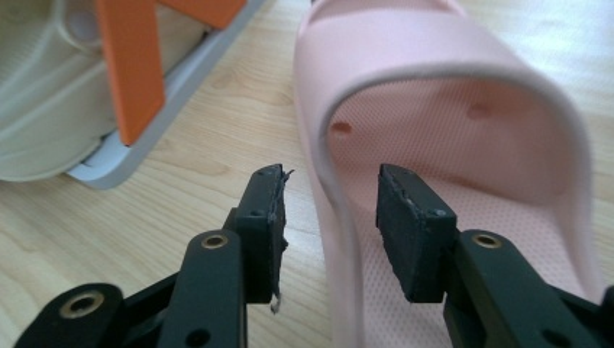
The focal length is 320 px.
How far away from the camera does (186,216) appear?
0.584 ft

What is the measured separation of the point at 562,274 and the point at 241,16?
0.813ft

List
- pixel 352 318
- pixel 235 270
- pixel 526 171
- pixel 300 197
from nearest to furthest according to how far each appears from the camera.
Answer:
pixel 235 270 < pixel 352 318 < pixel 526 171 < pixel 300 197

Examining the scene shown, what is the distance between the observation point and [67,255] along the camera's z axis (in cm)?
18.2

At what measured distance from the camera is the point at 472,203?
140 mm

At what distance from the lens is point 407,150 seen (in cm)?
16.5

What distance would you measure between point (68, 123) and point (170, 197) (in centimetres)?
7.1

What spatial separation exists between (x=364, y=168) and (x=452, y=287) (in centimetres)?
9.9

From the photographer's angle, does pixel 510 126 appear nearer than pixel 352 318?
No

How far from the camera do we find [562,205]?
0.397 ft

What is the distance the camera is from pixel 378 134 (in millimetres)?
172

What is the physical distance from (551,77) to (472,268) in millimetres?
164

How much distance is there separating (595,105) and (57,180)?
32.3 centimetres

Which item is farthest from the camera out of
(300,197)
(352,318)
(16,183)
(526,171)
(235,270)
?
(16,183)

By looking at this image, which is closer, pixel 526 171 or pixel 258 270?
pixel 258 270

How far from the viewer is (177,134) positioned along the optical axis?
0.686ft

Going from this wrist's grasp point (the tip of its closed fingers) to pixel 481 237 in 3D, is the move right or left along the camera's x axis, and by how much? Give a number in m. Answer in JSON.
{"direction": "right", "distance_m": 0.031}

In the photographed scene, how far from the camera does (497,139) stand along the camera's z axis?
0.485 ft

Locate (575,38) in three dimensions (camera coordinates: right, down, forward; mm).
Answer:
(155, -78, 180)

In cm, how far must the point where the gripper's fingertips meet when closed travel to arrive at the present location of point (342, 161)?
6.0

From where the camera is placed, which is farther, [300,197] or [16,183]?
[16,183]

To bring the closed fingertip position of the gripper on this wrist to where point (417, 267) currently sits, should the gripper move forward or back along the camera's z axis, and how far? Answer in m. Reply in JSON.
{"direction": "back", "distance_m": 0.037}

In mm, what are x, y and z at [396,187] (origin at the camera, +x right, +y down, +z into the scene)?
(25, 4, 88)

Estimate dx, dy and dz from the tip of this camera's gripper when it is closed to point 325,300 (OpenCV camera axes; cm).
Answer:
(0.0, 5.1, 3.0)

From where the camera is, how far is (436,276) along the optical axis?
2.99 inches

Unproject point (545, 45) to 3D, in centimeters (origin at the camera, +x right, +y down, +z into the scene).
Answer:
(13.9, -7.4, 18.2)

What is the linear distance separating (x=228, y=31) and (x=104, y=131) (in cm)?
11.1
